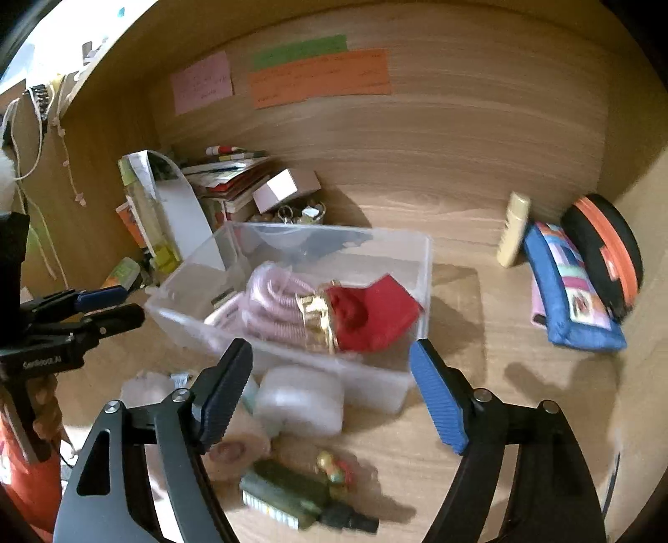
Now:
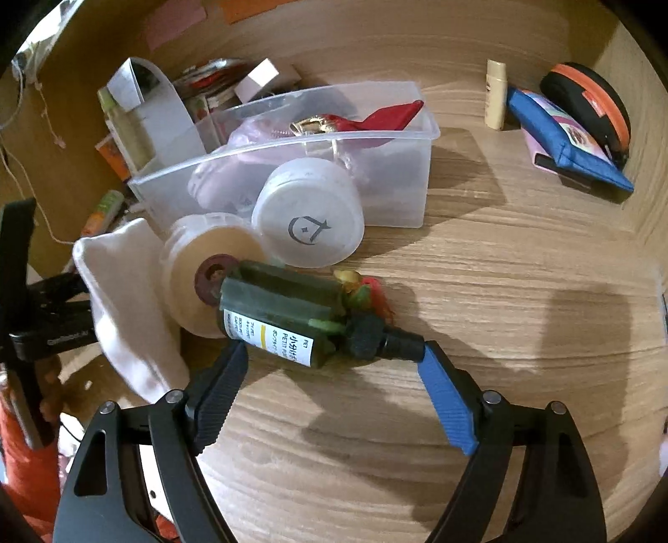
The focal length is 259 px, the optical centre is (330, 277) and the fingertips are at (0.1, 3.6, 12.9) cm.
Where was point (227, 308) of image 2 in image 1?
[245, 490]
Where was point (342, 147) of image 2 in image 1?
[337, 354]
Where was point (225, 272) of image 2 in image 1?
[233, 451]
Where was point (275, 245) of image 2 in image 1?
[271, 423]
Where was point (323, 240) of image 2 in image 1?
[310, 428]
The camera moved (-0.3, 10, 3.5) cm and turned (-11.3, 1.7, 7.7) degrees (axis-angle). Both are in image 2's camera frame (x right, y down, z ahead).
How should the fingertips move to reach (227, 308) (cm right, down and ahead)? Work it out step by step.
In image 1: (245, 490)
Lens distortion: too large to triangulate
Depth by eye ~ 10.9 cm
Right of the camera ~ -4.6 cm
Down from the camera ~ 1.4 cm
Offset = (right, down, depth) - fingertips = (-4.6, 1.4, 10.9) - (0.1, 3.6, 12.9) = (-4.7, -2.2, -2.0) cm
Between the fingers? no
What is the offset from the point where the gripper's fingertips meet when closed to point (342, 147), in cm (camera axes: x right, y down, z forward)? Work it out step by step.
In image 1: (337, 354)
Lens distortion: too large to triangulate
Depth by eye ~ 13.2 cm
Right of the camera ~ 0.7 cm
Down from the camera ~ -7.3 cm
Offset = (right, down, depth) - fingertips = (0.7, -7.3, 13.2) - (0.1, 3.6, 12.9) = (0.6, -10.9, 0.3) cm
Between the fingers? no
